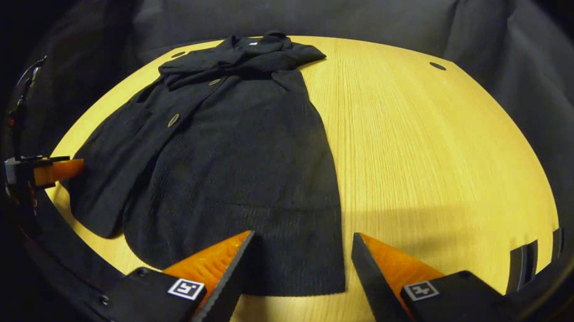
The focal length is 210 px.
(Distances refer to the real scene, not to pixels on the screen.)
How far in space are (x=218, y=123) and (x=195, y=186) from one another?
4.00 inches

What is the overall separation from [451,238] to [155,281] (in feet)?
0.74

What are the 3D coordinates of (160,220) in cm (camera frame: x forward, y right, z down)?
(16.0, -11.9, 6.0)

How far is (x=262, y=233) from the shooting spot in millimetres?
153

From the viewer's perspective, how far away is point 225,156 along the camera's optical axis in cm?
21.0

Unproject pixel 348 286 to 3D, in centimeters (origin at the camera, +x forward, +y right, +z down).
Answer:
(12.0, 4.4, 10.3)

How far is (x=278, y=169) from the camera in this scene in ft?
0.64

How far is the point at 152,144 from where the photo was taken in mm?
222

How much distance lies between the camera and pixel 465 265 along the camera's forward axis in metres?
0.11

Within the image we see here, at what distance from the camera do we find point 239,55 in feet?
1.02

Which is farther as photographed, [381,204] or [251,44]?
[251,44]

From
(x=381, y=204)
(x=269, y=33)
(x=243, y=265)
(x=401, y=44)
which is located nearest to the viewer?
(x=243, y=265)

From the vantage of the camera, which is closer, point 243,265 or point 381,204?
point 243,265

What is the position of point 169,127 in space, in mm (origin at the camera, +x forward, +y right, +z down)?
(240, -155, -52)

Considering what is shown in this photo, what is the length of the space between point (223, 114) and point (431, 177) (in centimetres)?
26.6

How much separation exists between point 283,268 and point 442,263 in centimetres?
13.7

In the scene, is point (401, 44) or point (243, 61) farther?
point (401, 44)

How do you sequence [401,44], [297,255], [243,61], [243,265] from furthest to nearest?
[401,44]
[243,61]
[297,255]
[243,265]

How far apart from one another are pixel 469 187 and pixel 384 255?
0.553 ft

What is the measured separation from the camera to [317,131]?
0.761 ft

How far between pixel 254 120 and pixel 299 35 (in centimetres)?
72.7

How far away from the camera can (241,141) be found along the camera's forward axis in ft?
0.73

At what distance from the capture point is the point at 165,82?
0.34 metres
